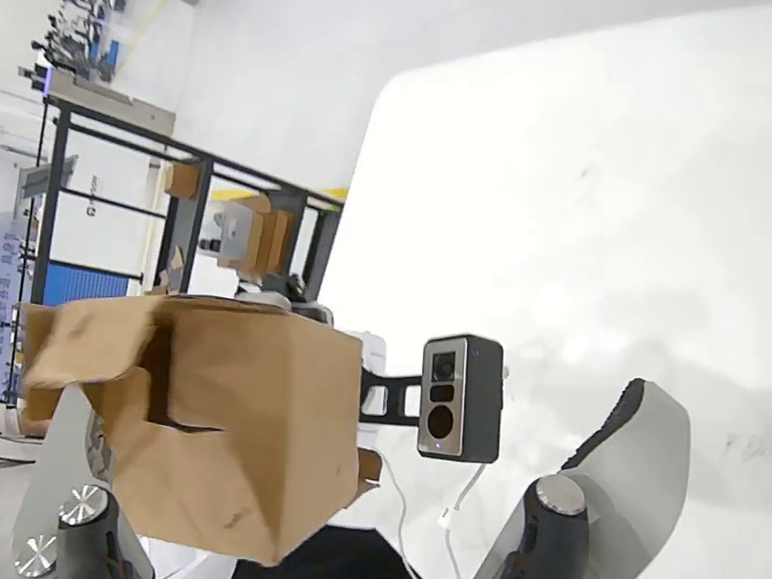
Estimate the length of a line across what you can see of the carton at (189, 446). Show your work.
True size ≈ 8.4 cm
Opposite edges: (183, 544), (199, 297)
Size in pixels = sqrt((199 - 183)^2 + (544 - 297)^2) = 248 px
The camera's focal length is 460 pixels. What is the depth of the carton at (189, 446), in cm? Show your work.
Distance = focal length * true size / size in pixels = 460 * 8.4 / 248 = 15.6 cm
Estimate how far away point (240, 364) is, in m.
0.148
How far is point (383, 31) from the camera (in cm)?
193.4
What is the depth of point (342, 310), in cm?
73.3
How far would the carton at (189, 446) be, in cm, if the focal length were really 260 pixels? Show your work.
Distance = focal length * true size / size in pixels = 260 * 8.4 / 248 = 8.8 cm
